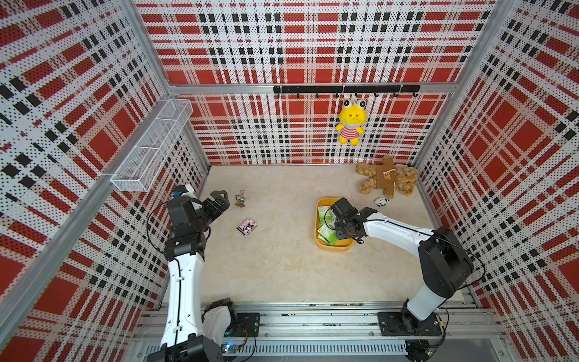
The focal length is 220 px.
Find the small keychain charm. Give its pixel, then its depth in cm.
(240, 201), 107.5 cm
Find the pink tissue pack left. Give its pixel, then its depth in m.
(248, 225), 0.972 m
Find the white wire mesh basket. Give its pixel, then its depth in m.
(138, 169), 0.705 m
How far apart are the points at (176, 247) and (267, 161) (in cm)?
82.8
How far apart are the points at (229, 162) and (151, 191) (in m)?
0.495
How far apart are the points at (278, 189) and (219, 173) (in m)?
0.365
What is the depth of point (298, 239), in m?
0.961
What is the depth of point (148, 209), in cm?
81.3
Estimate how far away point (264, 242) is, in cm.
96.8
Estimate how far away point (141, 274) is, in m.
0.781
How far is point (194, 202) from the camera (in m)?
0.586
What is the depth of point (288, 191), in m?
1.129
